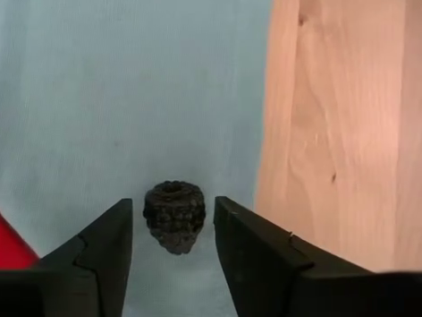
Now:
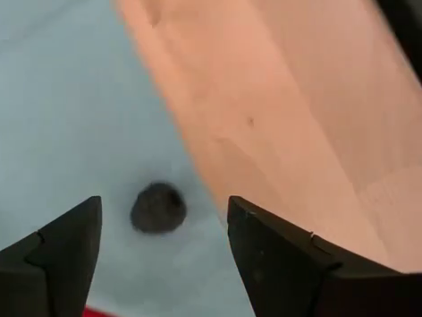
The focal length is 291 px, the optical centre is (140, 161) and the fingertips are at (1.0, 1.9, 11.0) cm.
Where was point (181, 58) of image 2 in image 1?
[304, 73]
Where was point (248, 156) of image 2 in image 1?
[310, 210]
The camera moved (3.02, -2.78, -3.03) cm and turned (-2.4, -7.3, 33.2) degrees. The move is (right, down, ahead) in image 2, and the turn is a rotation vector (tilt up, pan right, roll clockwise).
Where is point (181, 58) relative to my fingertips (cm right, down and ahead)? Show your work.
Match in image 1: (304, 73)
Lens distortion: small
With the camera's turn undone = (304, 73) rotated by (2.4, 7.3, -33.2) degrees = (270, -41)
Parallax in y = -41 − 58 = -99 px
Pixels from centre = -41 − 161 = -202 px
Depth = (focal length × move down − pixels from centre × move ahead) ÷ parallax = (291 × (-2.78) − (-202) × (-3.03)) ÷ (-99) = (-808.98 − 612.06) ÷ (-99) = -1421.04 ÷ (-99) = 14.4 cm
Right of the camera = (x − centre x) × depth ÷ focal length = (181 − 140) × 14.4 ÷ 291 = 2.0 cm
Down from the camera = (y − centre y) × depth ÷ focal length = (58 − 161) × 14.4 ÷ 291 = -5.1 cm
From the fingertips = (right, down, depth) − fingertips = (2.0, -5.1, 14.4) − (1.0, 1.9, 11.0) = (1.0, -7.0, 3.4) cm
Between the fingers? no
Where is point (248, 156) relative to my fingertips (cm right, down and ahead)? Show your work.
Match in image 1: (310, 210)
Lens distortion: small
With the camera's turn undone = (310, 210) rotated by (2.4, 7.3, -33.2) degrees = (358, 81)
Parallax in x = 358 − 248 = 110 px
Pixels from centre = 358 − 140 = 218 px
Depth = (focal length × move right − pixels from centre × move ahead) ÷ parallax = (291 × 3.02 − 218 × (-3.03)) ÷ 110 = (878.82 − (-660.54)) ÷ 110 = 1539.36 ÷ 110 = 14.0 cm
Right of the camera = (x − centre x) × depth ÷ focal length = (248 − 140) × 14.0 ÷ 291 = 5.2 cm
Down from the camera = (y − centre y) × depth ÷ focal length = (156 − 161) × 14.0 ÷ 291 = -0.2 cm
From the fingertips = (right, down, depth) − fingertips = (5.2, -0.2, 14.0) − (1.0, 1.9, 11.0) = (4.2, -2.1, 3.0) cm
Between the fingers? no
